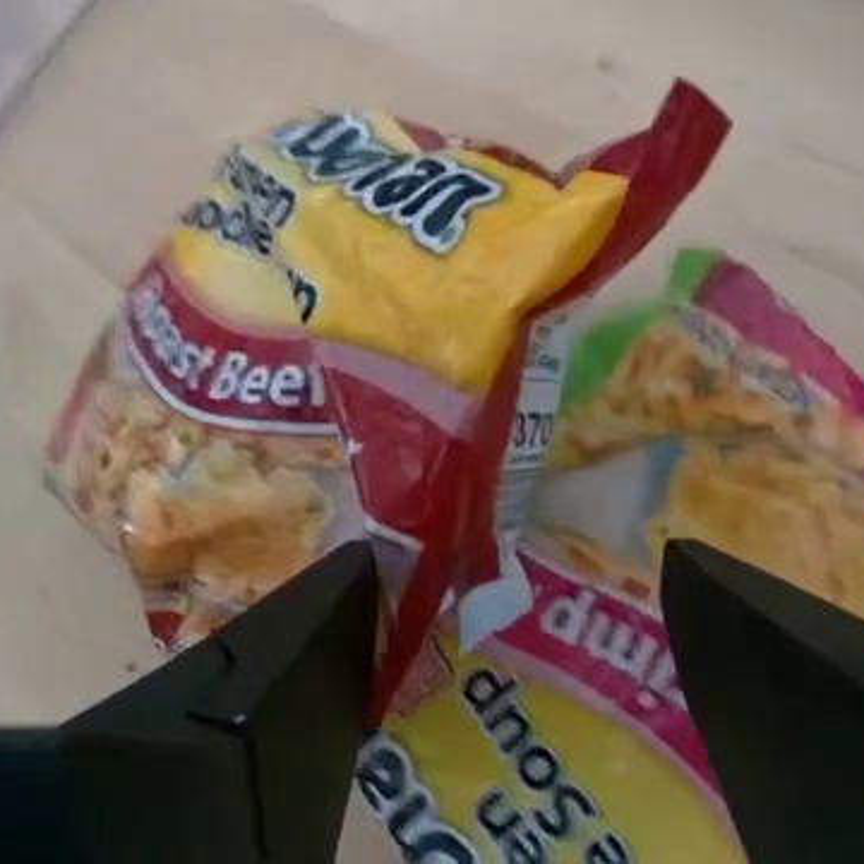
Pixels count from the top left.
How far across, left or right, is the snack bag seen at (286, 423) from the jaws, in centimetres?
Left: 3.5 cm
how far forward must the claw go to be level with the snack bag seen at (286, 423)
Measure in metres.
0.018 m
